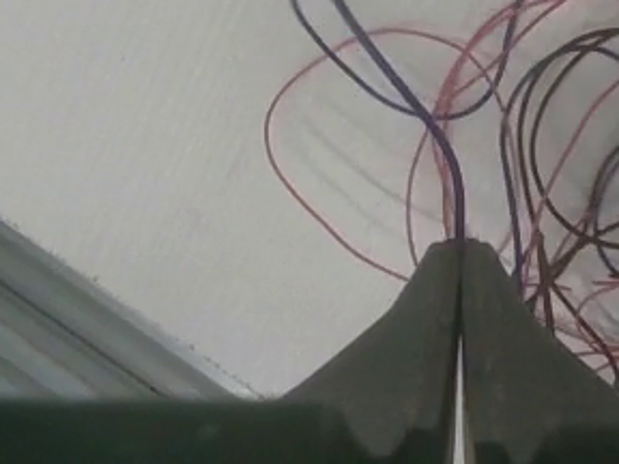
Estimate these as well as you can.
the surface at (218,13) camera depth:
29.1 cm
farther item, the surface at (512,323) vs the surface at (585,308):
the surface at (585,308)
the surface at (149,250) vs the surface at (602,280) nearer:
the surface at (602,280)
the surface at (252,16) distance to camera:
28.7 cm
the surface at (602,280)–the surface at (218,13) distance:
15.7 cm
